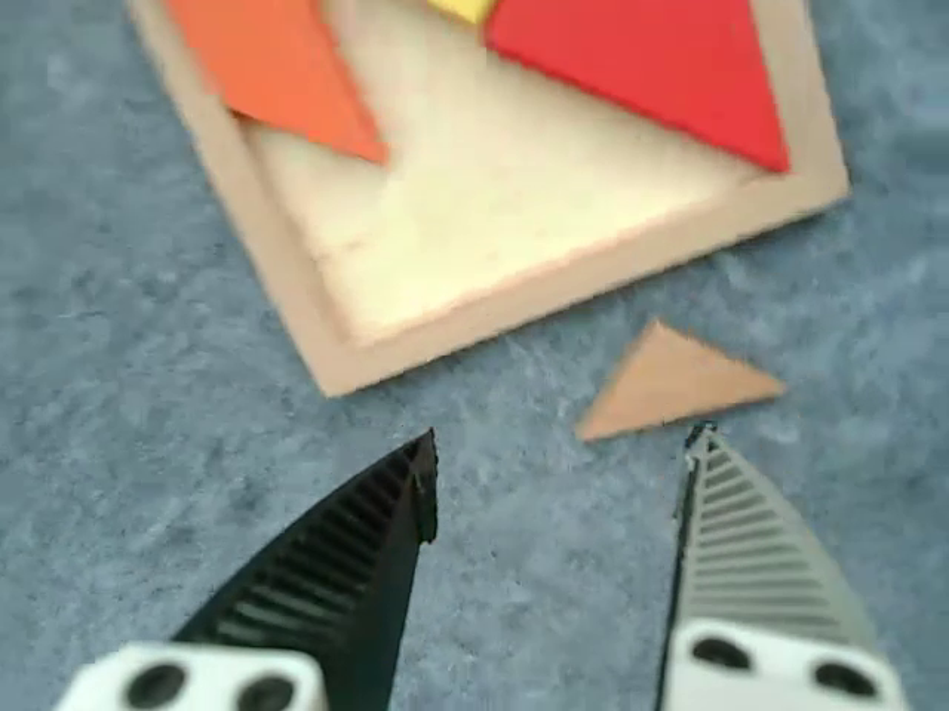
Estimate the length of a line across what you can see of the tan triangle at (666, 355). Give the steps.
Real size: about 2.4 cm
Edge pixels: (658, 320), (681, 418)
Apparent size = sqrt((681 - 658)^2 + (418 - 320)^2) = 101 px
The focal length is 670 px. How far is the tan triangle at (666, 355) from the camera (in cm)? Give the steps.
Distance from the camera = focal length * real size / apparent size = 670 * 2.4 / 101 = 15.9 cm
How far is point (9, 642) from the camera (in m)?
0.202
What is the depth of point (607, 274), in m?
0.146
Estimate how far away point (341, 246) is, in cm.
15.3
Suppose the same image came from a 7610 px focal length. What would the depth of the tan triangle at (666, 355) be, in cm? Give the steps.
Distance from the camera = focal length * real size / apparent size = 7610 * 2.4 / 101 = 180.8 cm
